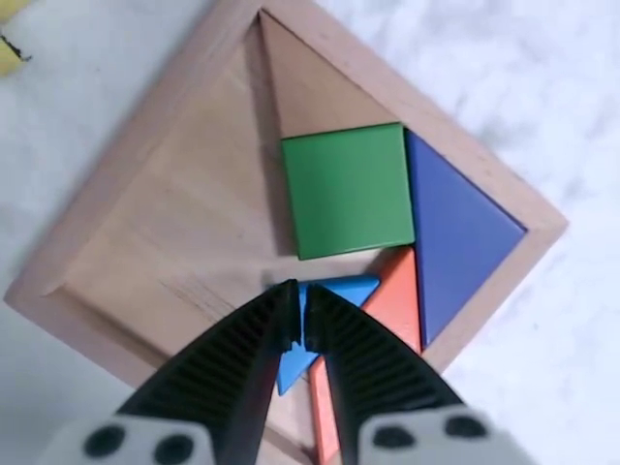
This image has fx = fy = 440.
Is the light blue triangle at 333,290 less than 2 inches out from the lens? no
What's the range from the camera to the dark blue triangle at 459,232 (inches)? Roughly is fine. approx. 5 inches
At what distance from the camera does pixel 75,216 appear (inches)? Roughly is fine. approx. 5 inches
